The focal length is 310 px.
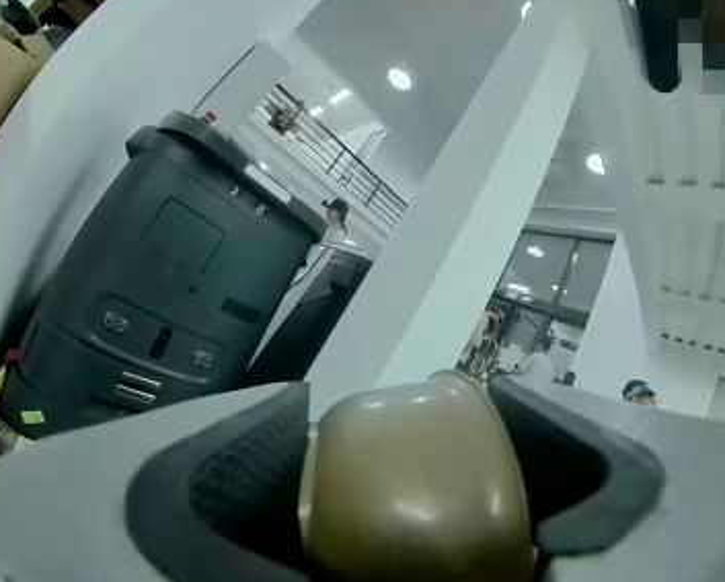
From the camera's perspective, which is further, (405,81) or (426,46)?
(405,81)

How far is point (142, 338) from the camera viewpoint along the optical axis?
674mm

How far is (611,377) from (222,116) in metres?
5.974

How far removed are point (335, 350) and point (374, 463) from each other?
0.704 metres

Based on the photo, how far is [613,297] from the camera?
14.547 ft

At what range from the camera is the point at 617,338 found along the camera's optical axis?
420.3 cm

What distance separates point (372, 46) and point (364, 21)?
47.0cm

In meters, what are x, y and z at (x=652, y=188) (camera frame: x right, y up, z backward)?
(2.092, 0.665, -1.592)

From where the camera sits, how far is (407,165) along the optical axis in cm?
632.2

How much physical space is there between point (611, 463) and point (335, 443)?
84 millimetres

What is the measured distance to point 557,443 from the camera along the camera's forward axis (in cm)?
7.6

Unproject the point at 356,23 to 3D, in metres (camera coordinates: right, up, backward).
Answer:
(-0.213, 4.136, -3.765)

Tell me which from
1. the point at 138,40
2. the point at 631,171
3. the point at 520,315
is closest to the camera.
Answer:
the point at 138,40

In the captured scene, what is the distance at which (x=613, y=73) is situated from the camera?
3.227 ft

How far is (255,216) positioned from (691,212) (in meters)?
2.811

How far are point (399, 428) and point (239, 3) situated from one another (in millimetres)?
1240

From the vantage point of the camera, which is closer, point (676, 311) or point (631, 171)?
point (631, 171)

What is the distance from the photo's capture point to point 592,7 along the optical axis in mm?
768

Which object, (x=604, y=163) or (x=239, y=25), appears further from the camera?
(x=604, y=163)

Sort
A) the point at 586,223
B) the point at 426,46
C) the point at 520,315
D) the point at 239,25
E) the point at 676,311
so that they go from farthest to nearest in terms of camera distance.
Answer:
the point at 520,315
the point at 586,223
the point at 426,46
the point at 676,311
the point at 239,25

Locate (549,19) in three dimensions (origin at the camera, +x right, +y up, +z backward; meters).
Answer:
(0.679, 0.986, -0.742)

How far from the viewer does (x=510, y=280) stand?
6784mm

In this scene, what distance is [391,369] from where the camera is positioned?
2.119ft
